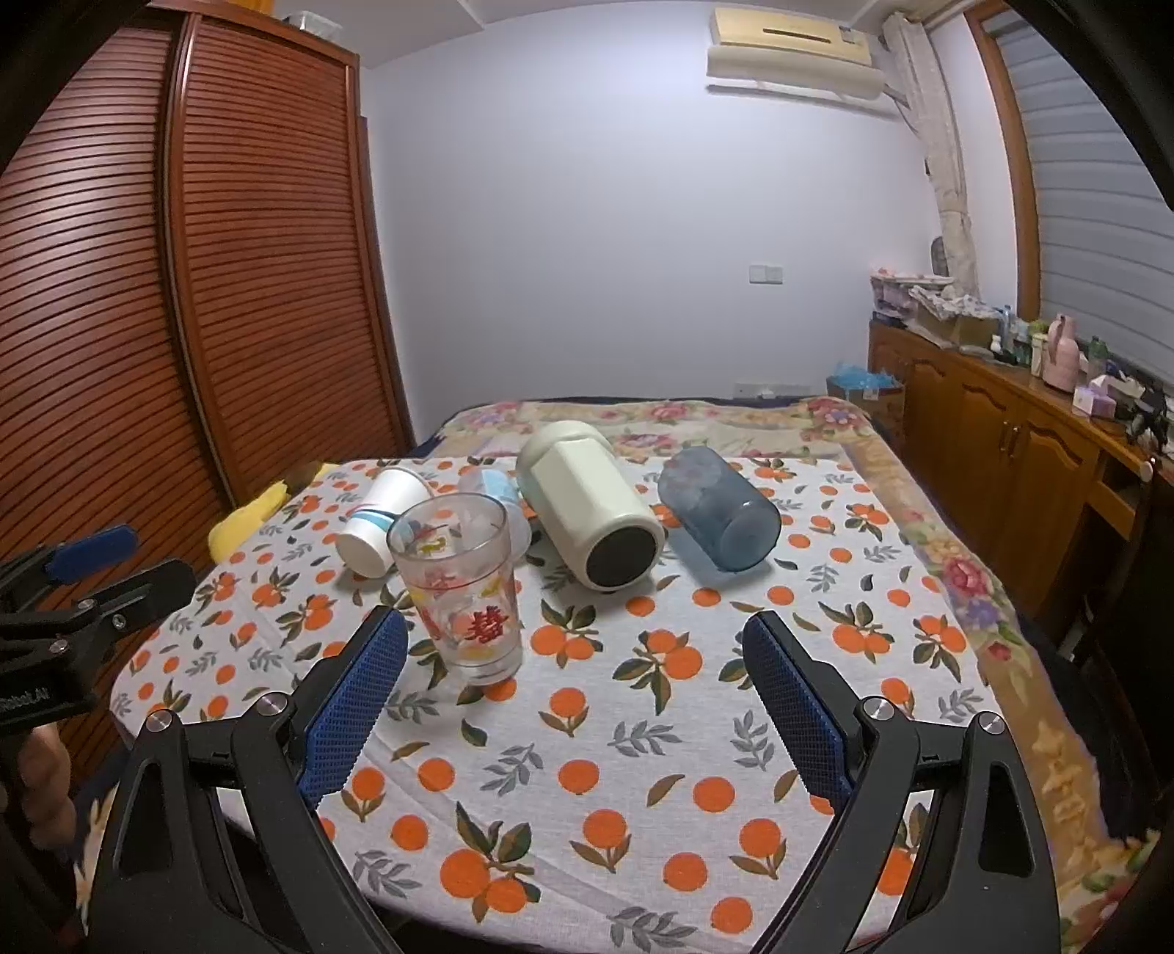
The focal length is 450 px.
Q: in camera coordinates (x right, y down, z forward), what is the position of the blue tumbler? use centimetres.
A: (11.1, 2.4, 30.3)
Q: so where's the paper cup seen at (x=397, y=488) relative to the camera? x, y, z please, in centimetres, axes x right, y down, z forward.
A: (-15.4, 0.1, 37.3)
